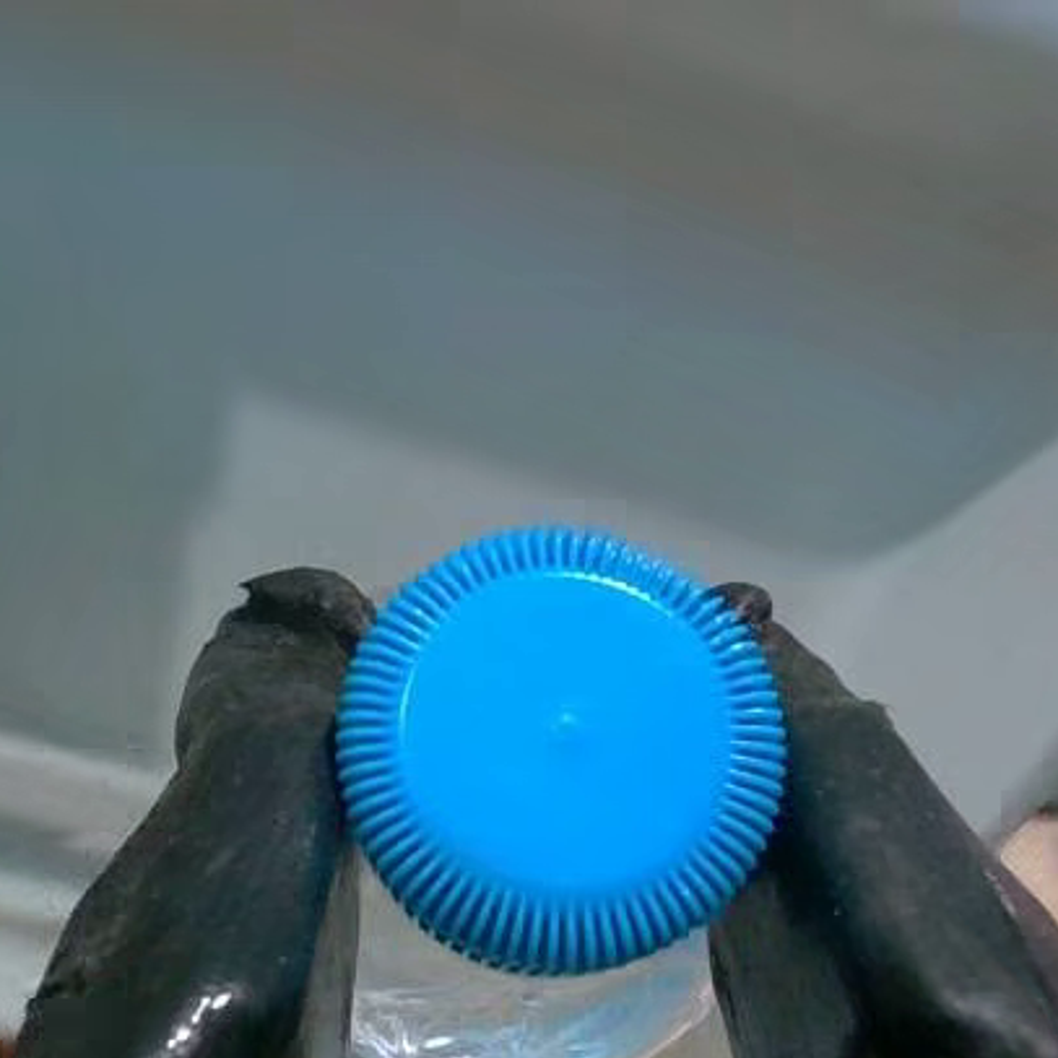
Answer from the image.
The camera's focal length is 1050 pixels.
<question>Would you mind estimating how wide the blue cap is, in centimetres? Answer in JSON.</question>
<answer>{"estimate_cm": 3.1}</answer>
